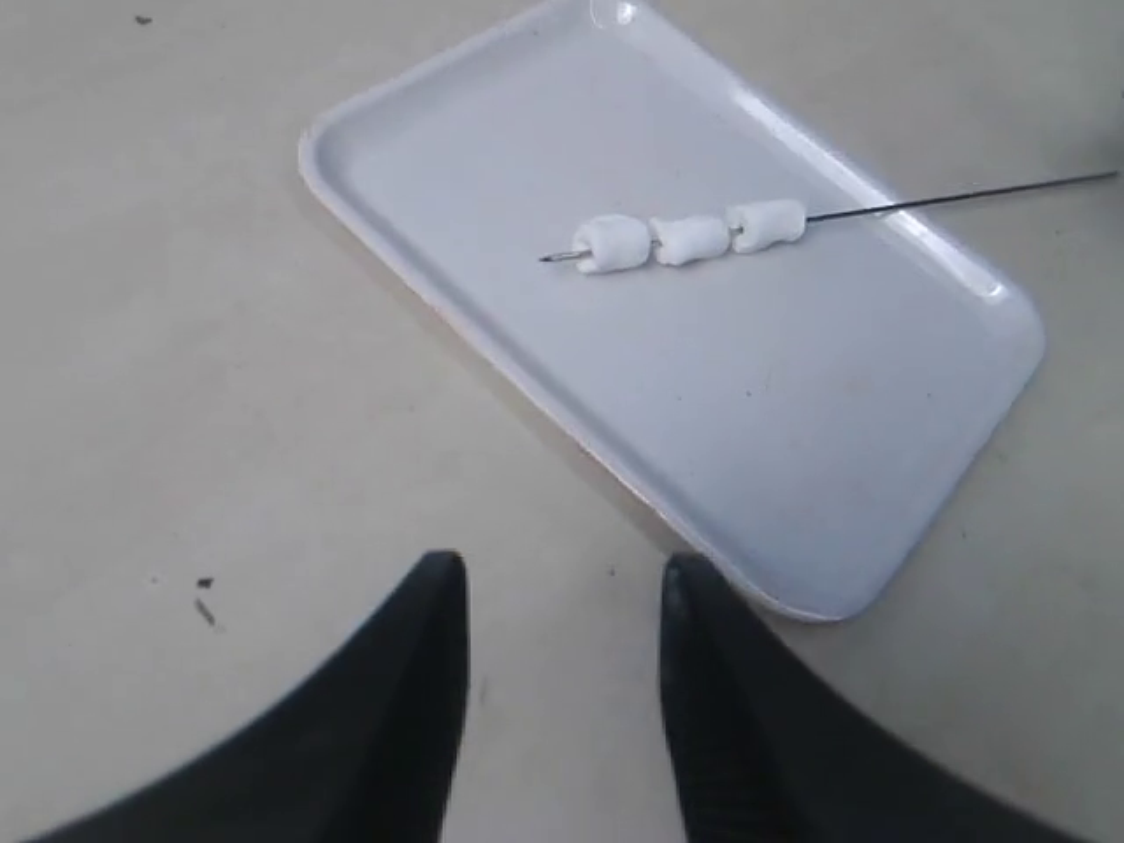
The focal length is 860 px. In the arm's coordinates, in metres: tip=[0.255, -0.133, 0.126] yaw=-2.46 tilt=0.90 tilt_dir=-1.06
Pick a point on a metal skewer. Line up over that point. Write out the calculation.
Metal skewer: pixel (1110, 174)
Where the gripper would land: (460, 747)
Offset right in the picture ≈ 0.301 m
Offset up in the picture ≈ 0.267 m
Picture right, in the arm's axes = (cos(yaw), sin(yaw)) = (cos(-2.46), sin(-2.46)) = (-0.777, -0.630)
Picture up, in the arm's axes = (-sin(yaw), cos(yaw)) = (0.630, -0.777)
Move = offset right × picture right + offset up × picture up = 0.301 × (-0.777, -0.630) + 0.267 × (0.630, -0.777) = (-0.066, -0.397) m
Goal = tip + move = (0.255, -0.133) + (-0.066, -0.397) = (0.189, -0.530) m
Length of the move = √((-0.066)² + (-0.397)²) = 0.402 m
Already lined up (within 0.02 m)? 0.402 ≥ 0.02, so no
